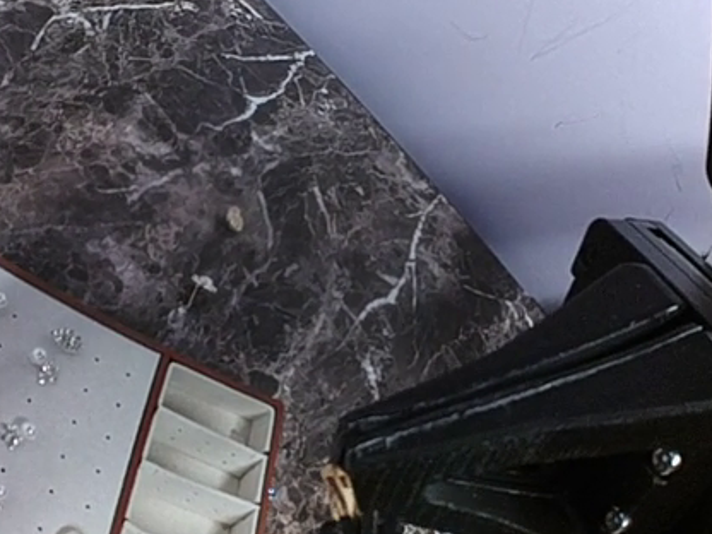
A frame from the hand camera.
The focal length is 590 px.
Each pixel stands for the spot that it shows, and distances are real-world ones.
Input: Please compute the straight-line distance between the spot at x=197, y=57 and the spot at x=33, y=230.
Output: 204 mm.
Input: Please compute the straight-line distance between the spot at x=577, y=163 and the spot at x=680, y=199.
Output: 108 mm.
Input: Please compute the straight-line distance between the spot at x=72, y=148 and the spot at x=488, y=516.
Output: 274 mm.
Input: What's the camera depth reading for the spot at x=197, y=57?
Output: 396 mm.
